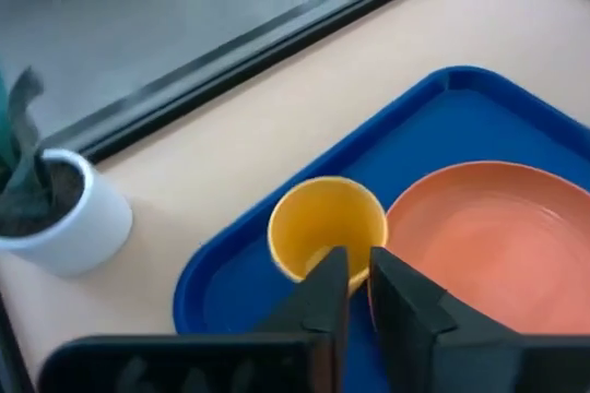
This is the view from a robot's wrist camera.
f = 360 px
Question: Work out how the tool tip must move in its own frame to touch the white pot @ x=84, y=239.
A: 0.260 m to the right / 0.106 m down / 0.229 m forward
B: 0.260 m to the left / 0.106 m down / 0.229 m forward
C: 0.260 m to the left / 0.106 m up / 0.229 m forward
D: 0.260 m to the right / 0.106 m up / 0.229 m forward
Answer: B

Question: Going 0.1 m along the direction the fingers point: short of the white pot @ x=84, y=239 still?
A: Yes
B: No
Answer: A

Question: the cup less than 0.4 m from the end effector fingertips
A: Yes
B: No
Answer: A

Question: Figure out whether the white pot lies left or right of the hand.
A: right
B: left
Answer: B

